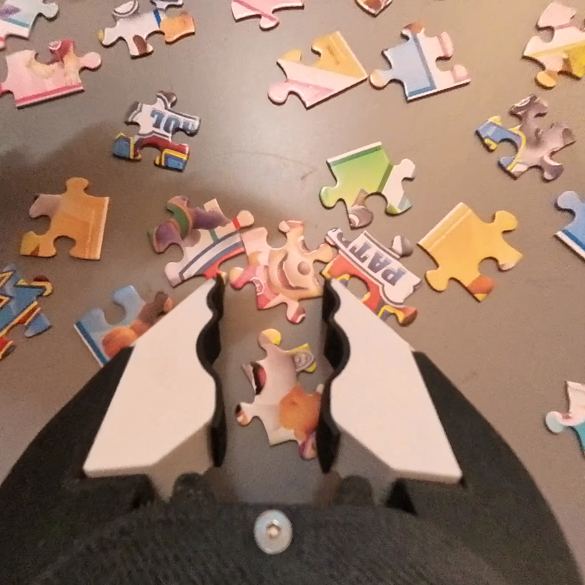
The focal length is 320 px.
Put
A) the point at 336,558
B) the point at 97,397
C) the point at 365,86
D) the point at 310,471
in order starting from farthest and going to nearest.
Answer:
the point at 365,86 → the point at 310,471 → the point at 97,397 → the point at 336,558

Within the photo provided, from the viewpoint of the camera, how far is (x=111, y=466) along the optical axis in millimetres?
59

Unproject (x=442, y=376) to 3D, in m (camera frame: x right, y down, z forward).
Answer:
(0.038, 0.022, 0.085)

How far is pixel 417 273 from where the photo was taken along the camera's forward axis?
6.40 inches

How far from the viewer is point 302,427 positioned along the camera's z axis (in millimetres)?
143

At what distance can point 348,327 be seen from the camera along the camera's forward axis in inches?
4.01

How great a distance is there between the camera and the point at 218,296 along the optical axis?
0.407 feet

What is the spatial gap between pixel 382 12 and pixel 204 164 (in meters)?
0.134

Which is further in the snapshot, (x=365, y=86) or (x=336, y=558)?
(x=365, y=86)

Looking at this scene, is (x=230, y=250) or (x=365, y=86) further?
(x=365, y=86)

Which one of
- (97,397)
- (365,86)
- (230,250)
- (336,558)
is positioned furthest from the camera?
(365,86)

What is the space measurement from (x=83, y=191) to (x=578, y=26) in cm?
28.2

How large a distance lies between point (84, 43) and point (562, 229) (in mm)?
273

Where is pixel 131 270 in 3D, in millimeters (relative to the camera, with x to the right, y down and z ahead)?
(-81, -10, 157)

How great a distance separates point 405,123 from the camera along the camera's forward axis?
0.587 feet

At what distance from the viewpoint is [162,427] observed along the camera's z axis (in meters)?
0.067

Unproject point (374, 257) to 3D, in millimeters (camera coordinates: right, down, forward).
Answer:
(39, -16, 162)

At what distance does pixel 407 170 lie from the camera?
17.3 cm

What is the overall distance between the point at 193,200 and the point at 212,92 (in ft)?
0.209

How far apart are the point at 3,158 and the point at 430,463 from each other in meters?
0.234

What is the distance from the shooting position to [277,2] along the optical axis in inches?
7.53

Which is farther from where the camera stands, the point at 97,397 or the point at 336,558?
the point at 97,397

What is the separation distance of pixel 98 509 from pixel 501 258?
0.182m
